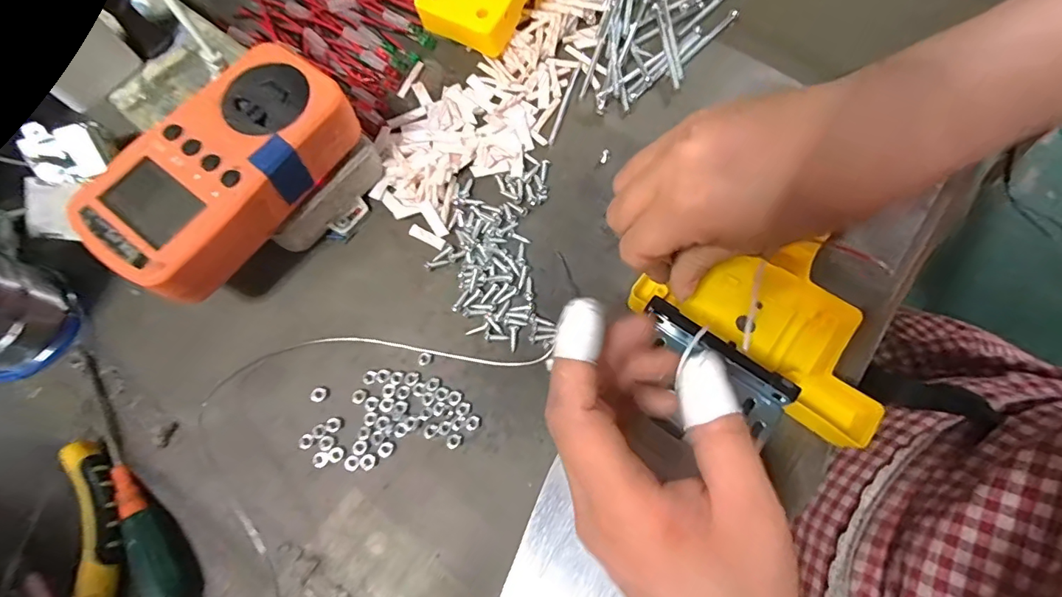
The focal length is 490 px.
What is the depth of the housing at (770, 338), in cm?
25.9
